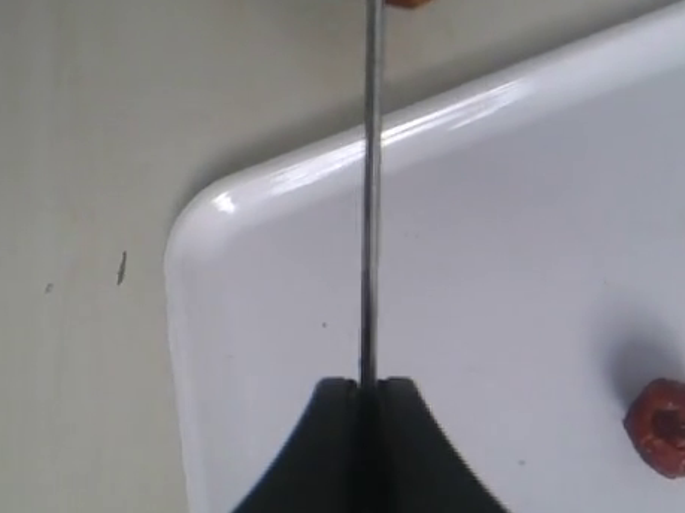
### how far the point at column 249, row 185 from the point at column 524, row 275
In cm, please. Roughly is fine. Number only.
10

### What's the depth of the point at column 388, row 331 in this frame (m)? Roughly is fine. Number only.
0.24

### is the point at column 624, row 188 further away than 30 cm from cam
no

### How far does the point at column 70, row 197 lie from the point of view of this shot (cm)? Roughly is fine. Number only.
30

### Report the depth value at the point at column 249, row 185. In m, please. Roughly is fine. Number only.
0.27

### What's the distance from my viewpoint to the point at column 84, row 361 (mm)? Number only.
271

